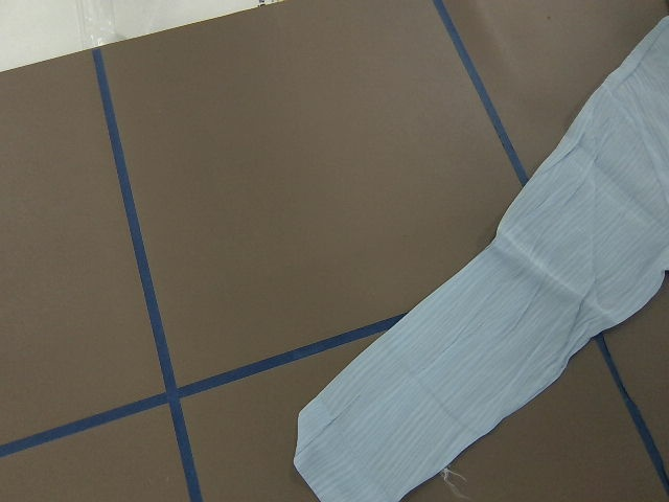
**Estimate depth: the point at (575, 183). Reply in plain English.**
Estimated at 51.5 centimetres.

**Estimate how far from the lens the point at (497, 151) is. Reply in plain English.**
That's 52.6 centimetres.

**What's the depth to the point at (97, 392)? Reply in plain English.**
Roughly 44.6 centimetres from the viewpoint.

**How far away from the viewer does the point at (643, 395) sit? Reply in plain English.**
About 45.5 centimetres.

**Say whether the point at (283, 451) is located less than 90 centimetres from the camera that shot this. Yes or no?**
yes

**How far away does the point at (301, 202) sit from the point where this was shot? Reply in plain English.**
Roughly 50.4 centimetres from the viewpoint.

